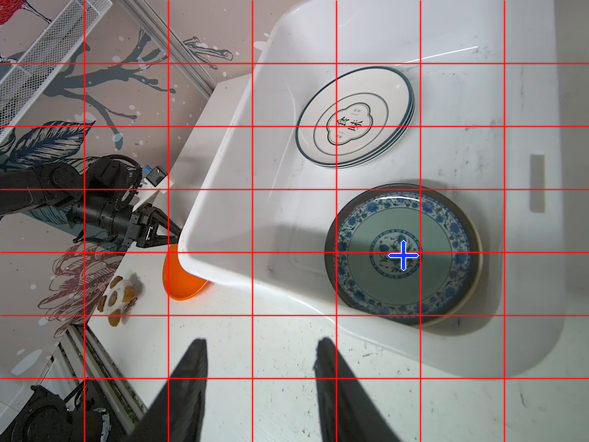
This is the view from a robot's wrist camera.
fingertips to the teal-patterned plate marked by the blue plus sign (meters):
0.260
